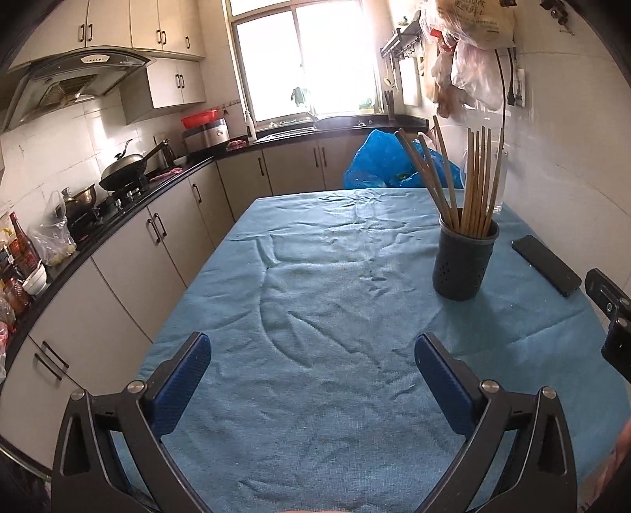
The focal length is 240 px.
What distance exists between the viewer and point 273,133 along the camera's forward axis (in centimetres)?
182.4

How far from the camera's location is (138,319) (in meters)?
0.829

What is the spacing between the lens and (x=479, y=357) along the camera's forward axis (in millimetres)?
210

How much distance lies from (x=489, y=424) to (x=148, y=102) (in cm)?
186.5

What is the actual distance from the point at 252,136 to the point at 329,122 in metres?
0.613

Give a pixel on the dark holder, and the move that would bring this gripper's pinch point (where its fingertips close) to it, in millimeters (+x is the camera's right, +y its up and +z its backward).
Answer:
(463,259), offset (178, 41, -116)

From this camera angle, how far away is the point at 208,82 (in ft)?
5.088

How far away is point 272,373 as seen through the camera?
243 millimetres

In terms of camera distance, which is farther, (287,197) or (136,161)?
(136,161)

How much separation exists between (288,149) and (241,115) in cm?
79.1

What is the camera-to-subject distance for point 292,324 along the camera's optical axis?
0.298 m

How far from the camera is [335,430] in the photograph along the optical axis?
184mm

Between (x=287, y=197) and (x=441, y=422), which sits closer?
(x=441, y=422)

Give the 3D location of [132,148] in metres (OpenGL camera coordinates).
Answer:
(-1.309, 0.835, -1.245)

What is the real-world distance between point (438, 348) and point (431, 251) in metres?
0.325

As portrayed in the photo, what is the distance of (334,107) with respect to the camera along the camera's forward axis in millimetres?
1761

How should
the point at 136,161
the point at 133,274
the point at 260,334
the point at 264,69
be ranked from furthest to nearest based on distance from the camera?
the point at 264,69 → the point at 136,161 → the point at 133,274 → the point at 260,334

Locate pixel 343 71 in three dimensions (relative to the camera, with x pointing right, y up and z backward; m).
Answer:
(0.255, 1.610, -1.540)
